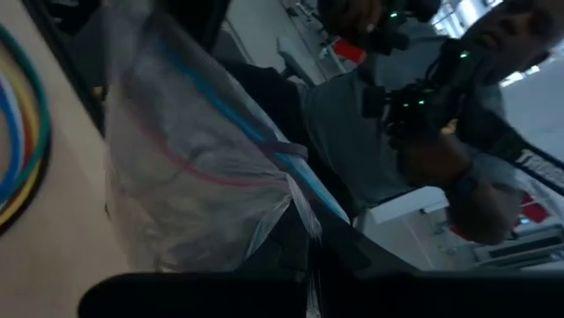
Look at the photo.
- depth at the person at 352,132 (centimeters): 70.4
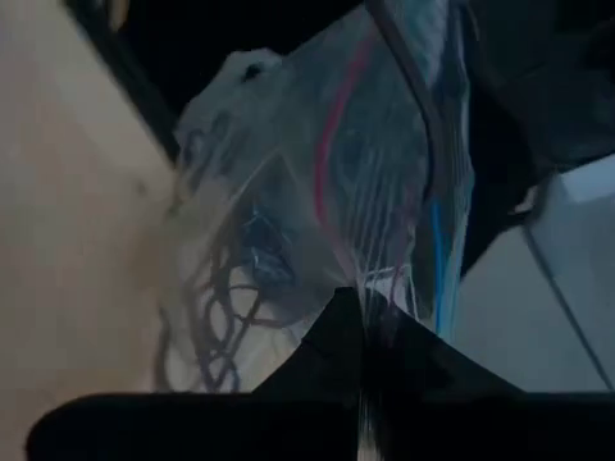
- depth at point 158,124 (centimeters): 25.9
